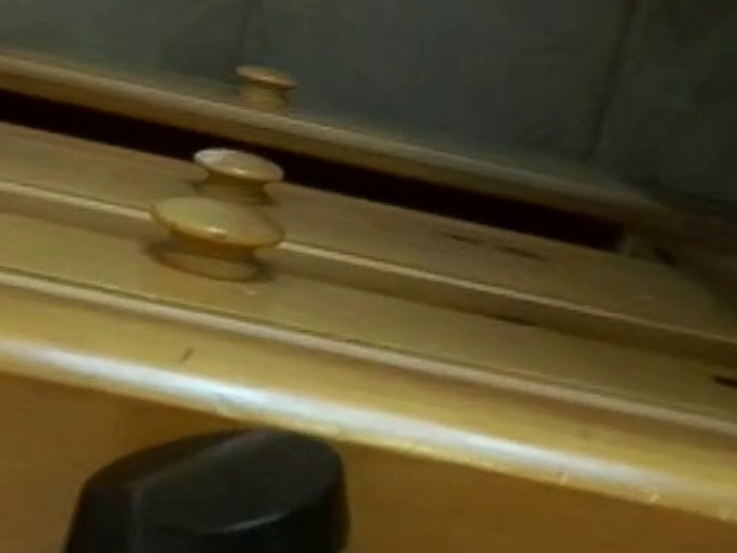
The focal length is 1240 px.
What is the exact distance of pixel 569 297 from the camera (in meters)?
0.55

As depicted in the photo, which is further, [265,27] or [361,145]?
[265,27]

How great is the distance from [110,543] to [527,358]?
0.27m

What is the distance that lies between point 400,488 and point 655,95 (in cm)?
83.5

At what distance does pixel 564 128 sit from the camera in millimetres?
1018

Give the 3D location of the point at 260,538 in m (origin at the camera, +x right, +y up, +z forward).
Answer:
(-0.016, -0.039, 0.183)

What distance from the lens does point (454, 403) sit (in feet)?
0.80

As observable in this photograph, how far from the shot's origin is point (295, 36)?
98.8 cm

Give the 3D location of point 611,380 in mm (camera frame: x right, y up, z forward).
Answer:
(74, -32, 388)

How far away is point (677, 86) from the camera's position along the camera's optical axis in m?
1.02

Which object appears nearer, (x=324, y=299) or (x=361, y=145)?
(x=324, y=299)

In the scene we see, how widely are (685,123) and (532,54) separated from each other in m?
0.14

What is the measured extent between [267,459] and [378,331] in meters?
0.19

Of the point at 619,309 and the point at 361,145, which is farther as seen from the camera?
the point at 361,145

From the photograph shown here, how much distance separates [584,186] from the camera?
0.84m

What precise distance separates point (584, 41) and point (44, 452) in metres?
0.84

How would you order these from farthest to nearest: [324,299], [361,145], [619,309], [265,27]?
1. [265,27]
2. [361,145]
3. [619,309]
4. [324,299]

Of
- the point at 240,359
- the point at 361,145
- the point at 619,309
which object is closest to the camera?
the point at 240,359

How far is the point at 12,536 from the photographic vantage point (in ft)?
0.75

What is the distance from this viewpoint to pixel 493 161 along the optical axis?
0.81 meters

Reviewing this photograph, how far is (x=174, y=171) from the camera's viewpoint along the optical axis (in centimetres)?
62.8

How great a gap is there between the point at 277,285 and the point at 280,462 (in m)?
0.22

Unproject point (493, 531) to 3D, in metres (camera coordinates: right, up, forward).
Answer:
(0.023, -0.049, 0.234)
